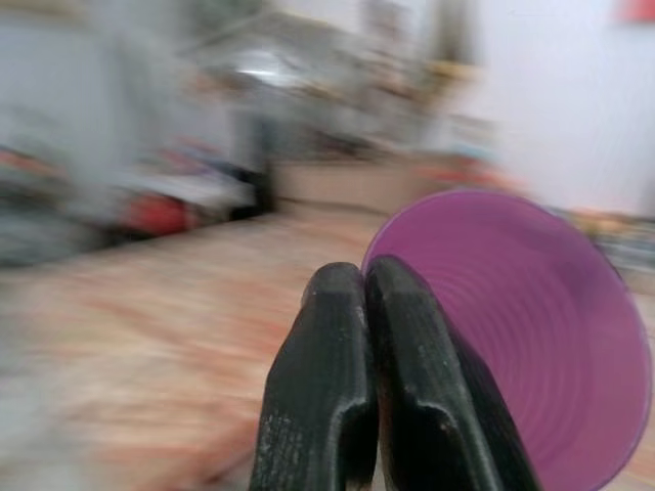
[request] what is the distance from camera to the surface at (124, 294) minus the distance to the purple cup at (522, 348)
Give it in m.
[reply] 0.692 m
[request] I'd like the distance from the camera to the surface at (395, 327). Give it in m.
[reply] 0.070 m
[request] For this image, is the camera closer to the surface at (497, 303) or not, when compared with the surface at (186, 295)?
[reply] Yes
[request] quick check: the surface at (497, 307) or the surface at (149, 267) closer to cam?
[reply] The surface at (497, 307)
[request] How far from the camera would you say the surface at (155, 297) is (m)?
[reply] 0.800 m
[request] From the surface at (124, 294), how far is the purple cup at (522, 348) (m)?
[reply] 0.837 m
